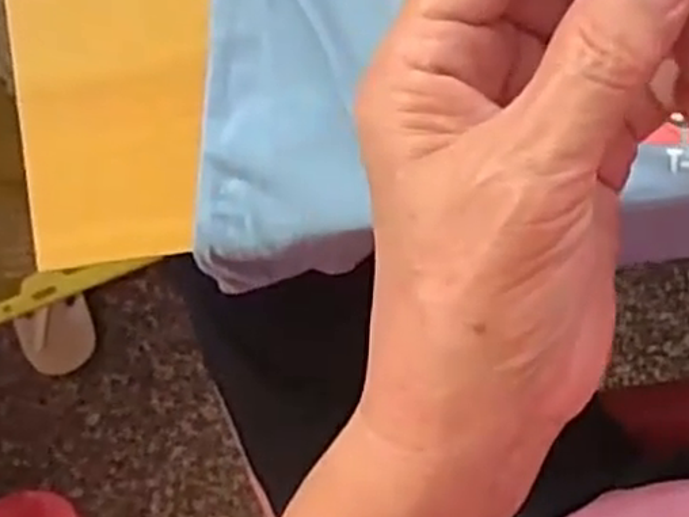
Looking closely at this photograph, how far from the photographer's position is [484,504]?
0.741 feet

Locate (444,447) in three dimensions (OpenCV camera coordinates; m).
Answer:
(0.023, 0.041, 0.205)

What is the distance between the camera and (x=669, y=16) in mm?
185

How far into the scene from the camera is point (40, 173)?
0.371 metres

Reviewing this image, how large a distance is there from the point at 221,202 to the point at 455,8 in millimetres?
160

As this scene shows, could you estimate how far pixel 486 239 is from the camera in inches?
7.37

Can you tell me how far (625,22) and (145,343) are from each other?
814mm

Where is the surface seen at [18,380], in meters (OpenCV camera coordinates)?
(-0.319, 0.119, 0.968)

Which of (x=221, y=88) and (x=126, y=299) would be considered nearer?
(x=221, y=88)

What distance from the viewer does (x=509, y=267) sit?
186mm

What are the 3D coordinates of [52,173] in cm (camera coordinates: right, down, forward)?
(-11.3, -3.4, 37.4)

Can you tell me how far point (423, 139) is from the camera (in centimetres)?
20.1

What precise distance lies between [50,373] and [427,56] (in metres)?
0.820

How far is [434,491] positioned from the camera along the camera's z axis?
21.2 cm

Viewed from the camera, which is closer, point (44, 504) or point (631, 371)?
point (631, 371)

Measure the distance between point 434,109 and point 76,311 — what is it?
794mm

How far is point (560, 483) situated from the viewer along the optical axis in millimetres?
480

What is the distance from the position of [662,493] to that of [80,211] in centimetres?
27.8

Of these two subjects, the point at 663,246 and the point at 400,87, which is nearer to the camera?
the point at 400,87

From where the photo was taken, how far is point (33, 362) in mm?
949

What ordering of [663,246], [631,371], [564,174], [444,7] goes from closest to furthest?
[564,174] → [444,7] → [663,246] → [631,371]

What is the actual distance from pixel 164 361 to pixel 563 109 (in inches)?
31.95

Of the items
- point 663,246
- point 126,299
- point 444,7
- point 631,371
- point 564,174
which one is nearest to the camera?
point 564,174
